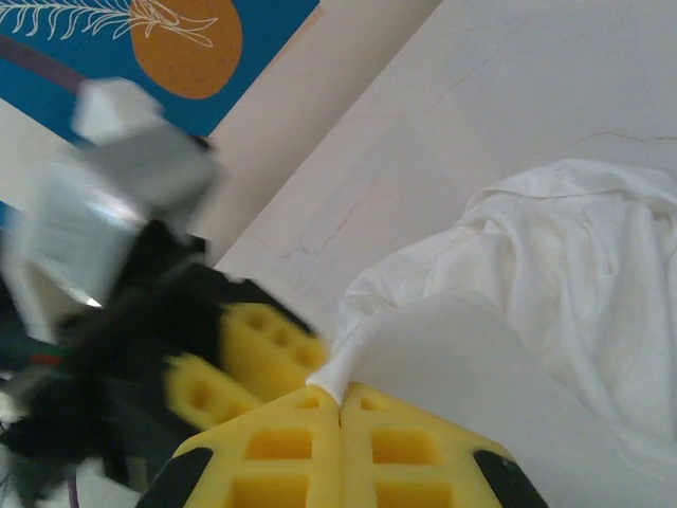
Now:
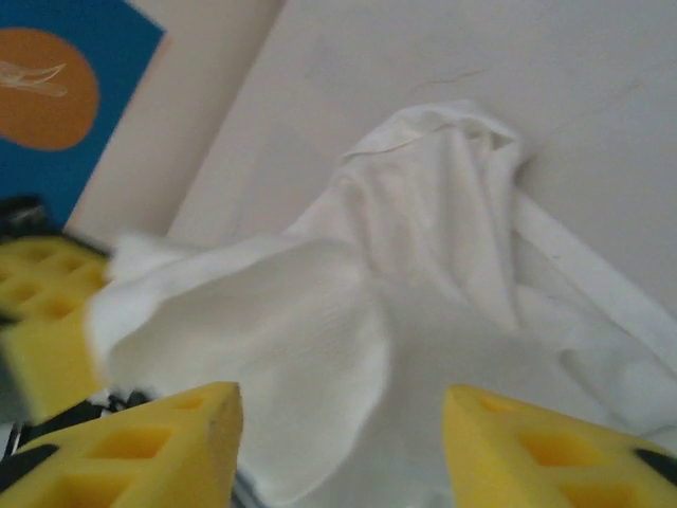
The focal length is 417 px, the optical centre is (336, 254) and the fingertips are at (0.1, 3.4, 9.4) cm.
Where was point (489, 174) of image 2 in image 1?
[673, 270]
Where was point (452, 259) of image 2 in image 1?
[603, 354]
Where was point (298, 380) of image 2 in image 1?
out of view
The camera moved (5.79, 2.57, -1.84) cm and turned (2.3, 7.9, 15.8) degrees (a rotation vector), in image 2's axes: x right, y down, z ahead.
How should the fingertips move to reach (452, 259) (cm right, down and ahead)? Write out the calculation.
In image 1: (603, 354)
Lens distortion: small
With the camera's turn undone = (603, 354) rotated by (-2.3, -7.9, -15.8) degrees = (548, 299)
Shift in x = 548 − 452 = 96 px
Pixels from centre = 548 − 336 = 212 px
Depth = (focal length × move right − pixels from centre × move ahead) ÷ shift = (417 × 5.79 − 212 × (-1.84)) ÷ 96 = (2414.43 − (-390.08)) ÷ 96 = 2804.51 ÷ 96 = 29.2 cm
Right of the camera = (x − centre x) × depth ÷ focal length = (452 − 336) × 29.2 ÷ 417 = 8.1 cm
Down from the camera = (y − centre y) × depth ÷ focal length = (259 − 254) × 29.2 ÷ 417 = 0.4 cm
Offset = (right, down, depth) − fingertips = (8.1, 0.4, 29.2) − (0.1, 3.4, 9.4) = (8.0, -3.0, 19.8) cm
Is that point where the fingertips would close? no
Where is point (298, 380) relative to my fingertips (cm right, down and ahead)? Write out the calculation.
In image 1: out of view, so can't triangulate
Depth ≈ 12.9 cm
Right of the camera = (x − centre x) × depth ÷ focal length = (298 − 336) × 12.9 ÷ 417 = -1.2 cm
Down from the camera = (y − centre y) × depth ÷ focal length = (380 − 254) × 12.9 ÷ 417 = 3.9 cm
Offset = (right, down, depth) − fingertips = (-1.2, 3.9, 12.9) − (0.1, 3.4, 9.4) = (-1.3, 0.5, 3.5) cm
Is that point where the fingertips would close? no
